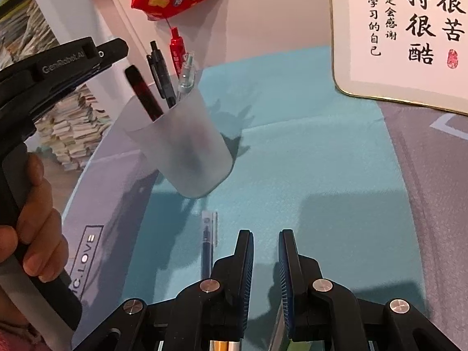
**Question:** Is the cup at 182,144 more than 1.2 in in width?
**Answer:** Yes

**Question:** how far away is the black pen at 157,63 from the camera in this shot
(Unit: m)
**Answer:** 0.194 m

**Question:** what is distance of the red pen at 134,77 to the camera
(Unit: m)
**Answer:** 0.183 m

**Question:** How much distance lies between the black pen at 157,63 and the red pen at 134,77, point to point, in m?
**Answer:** 0.025 m

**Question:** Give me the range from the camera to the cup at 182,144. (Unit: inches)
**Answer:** 7.6 in

